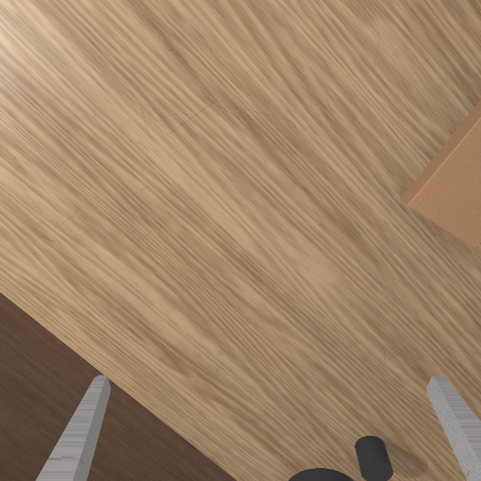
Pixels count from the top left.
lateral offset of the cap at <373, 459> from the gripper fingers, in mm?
right: 141
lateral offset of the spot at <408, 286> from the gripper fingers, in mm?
right: 157
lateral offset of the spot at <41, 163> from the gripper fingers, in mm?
left: 177
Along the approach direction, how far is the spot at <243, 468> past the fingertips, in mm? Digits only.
180
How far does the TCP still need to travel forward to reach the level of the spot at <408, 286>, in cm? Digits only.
21.8
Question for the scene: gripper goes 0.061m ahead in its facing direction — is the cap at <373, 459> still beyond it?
yes
